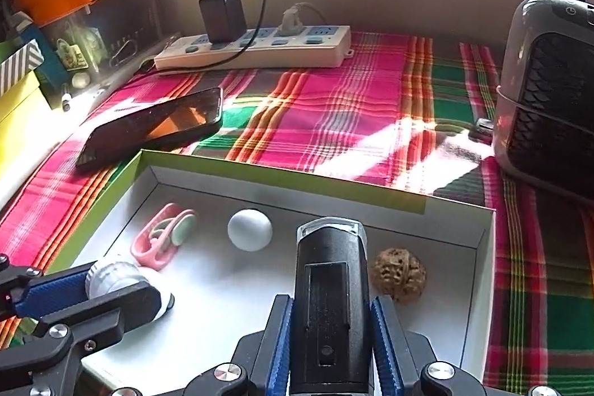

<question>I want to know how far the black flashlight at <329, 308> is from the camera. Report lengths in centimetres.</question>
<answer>11</answer>
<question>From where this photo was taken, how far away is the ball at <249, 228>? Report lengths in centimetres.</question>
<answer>19</answer>
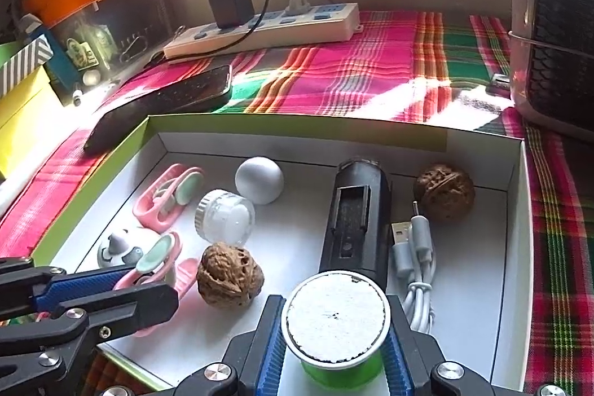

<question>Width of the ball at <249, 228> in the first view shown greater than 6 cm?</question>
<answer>no</answer>
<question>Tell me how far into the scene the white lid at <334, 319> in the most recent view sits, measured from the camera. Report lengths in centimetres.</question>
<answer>10</answer>
